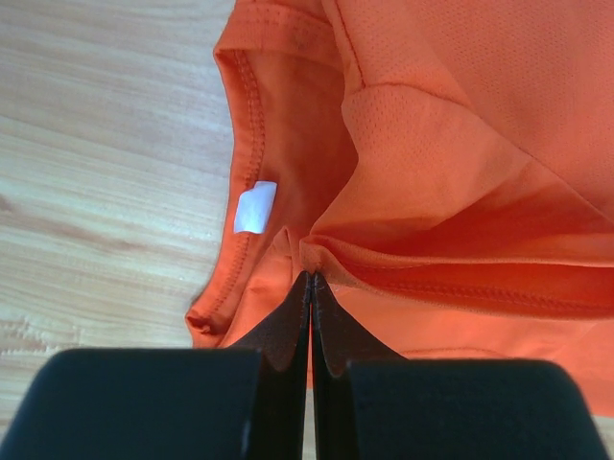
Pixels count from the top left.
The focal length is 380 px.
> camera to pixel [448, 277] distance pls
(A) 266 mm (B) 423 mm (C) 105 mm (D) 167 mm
(D) 167 mm
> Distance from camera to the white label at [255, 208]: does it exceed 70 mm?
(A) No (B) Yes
(B) Yes
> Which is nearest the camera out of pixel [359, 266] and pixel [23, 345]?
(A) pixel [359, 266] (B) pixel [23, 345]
(A) pixel [359, 266]
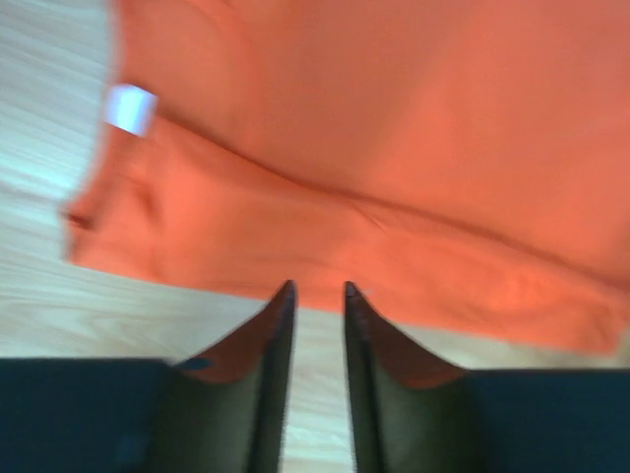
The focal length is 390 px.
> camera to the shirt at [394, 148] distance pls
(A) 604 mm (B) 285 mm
(B) 285 mm
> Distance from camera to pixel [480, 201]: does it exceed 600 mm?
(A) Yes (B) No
(B) No
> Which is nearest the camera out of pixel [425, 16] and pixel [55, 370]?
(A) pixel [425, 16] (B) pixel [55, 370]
(B) pixel [55, 370]
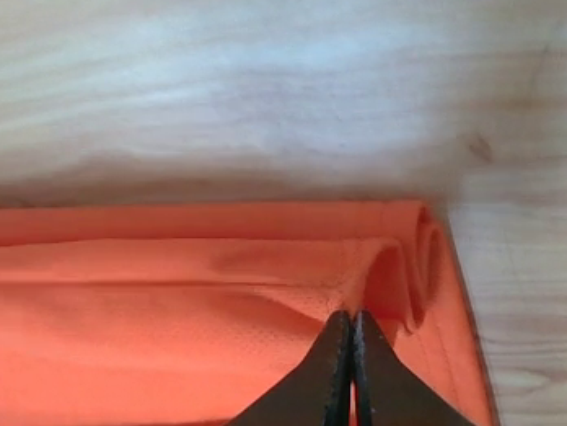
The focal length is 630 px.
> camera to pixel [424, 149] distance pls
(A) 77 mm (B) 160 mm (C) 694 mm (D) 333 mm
(B) 160 mm
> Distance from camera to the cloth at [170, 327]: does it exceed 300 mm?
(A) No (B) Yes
(A) No
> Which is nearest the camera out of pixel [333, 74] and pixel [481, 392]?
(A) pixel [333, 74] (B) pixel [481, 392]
(A) pixel [333, 74]
